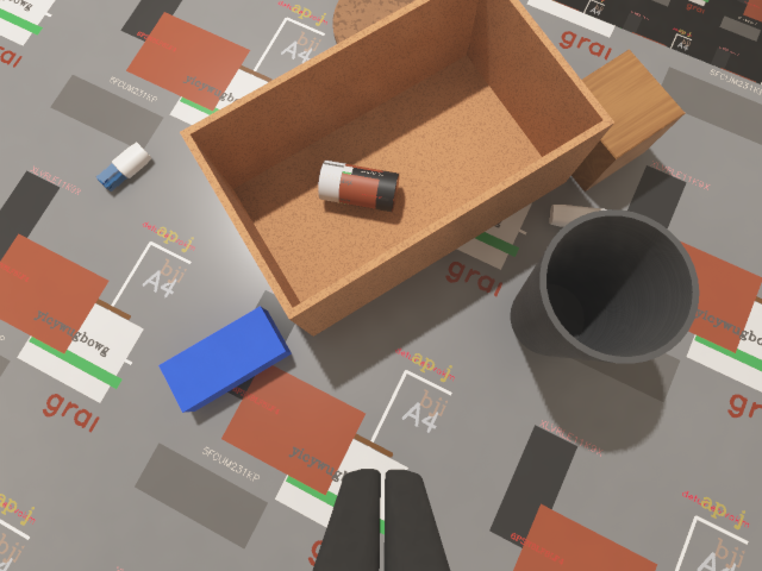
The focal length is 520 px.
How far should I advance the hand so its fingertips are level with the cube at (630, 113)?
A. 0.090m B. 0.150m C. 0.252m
C. 0.252m

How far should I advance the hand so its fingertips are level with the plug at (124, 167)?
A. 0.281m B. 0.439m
A. 0.281m

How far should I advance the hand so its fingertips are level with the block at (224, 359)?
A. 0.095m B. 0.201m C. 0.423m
B. 0.201m

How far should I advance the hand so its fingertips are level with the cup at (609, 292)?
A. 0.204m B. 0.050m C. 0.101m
A. 0.204m

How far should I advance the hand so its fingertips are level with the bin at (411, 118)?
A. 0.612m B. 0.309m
B. 0.309m

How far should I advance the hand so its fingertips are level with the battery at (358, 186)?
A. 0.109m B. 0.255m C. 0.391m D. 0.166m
B. 0.255m

